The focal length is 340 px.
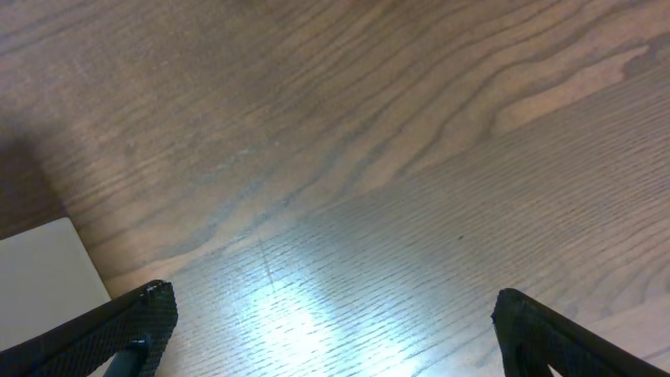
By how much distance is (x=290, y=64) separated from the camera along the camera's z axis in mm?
240

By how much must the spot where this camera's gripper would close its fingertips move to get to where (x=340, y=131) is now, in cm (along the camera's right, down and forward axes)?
(0.7, -7.5, 15.4)

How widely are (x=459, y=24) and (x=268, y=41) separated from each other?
0.440ft

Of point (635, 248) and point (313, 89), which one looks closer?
point (313, 89)

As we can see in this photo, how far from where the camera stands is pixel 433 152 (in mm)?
253

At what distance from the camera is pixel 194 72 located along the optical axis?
0.788 feet

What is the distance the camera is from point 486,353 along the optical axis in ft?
0.930

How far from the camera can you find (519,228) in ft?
0.866

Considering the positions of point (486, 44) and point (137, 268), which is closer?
point (486, 44)

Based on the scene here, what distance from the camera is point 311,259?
266 mm

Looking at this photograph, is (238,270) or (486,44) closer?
(486,44)

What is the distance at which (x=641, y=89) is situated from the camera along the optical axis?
0.808 ft

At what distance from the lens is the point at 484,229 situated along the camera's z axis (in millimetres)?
264

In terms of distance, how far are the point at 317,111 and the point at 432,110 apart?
0.084 metres

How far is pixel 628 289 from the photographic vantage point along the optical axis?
27.4 cm

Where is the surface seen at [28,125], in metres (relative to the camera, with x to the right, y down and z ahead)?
(-0.221, -0.045, 0.245)

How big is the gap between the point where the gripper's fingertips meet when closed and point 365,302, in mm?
190

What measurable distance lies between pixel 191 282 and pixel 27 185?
14.1 centimetres

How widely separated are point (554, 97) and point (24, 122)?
387 millimetres

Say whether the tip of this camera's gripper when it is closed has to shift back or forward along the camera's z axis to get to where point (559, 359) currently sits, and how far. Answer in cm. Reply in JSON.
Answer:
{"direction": "back", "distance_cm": 2.5}

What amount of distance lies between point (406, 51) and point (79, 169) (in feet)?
0.839

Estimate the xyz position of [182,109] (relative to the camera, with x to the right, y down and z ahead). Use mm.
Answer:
(-108, -56, 245)

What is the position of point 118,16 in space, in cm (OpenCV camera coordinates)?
(-14.8, -11.8, 23.3)

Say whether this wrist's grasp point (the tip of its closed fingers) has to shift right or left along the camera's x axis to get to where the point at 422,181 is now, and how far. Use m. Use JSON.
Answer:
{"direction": "right", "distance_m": 0.068}

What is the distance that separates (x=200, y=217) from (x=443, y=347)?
22.4 centimetres
